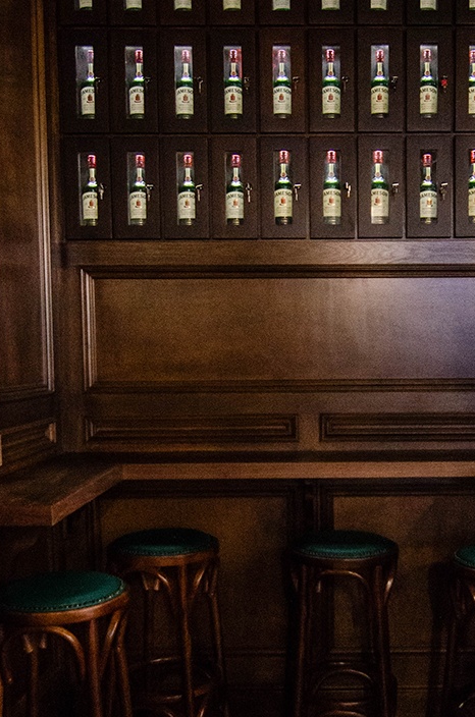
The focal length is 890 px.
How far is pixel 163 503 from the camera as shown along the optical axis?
3.52 meters

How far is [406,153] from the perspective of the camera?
329 cm

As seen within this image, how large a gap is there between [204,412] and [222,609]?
2.50 ft

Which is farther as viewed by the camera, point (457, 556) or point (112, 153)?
point (112, 153)

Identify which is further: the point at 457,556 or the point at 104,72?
the point at 104,72

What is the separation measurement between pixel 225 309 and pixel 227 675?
4.63 feet

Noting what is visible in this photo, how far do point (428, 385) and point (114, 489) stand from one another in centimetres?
127

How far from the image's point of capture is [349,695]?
128 inches

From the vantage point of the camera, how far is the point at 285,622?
11.4 ft

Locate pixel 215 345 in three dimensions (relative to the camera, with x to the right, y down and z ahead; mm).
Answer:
(-82, -52, 3454)

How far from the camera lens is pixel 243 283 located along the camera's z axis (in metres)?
3.42

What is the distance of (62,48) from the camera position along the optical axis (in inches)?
134

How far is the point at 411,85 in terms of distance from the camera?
3.27 m

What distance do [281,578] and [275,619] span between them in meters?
0.16

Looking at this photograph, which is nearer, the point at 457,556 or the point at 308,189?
the point at 457,556

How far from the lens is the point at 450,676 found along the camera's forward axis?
2.93m

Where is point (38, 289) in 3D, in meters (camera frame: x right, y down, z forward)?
(-0.74, -0.26, 3.37)

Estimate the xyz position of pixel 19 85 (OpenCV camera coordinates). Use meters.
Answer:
(-0.78, -0.99, 3.21)

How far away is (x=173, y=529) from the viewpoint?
3.17m

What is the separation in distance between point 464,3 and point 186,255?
1.43 metres

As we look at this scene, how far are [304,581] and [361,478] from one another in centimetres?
51
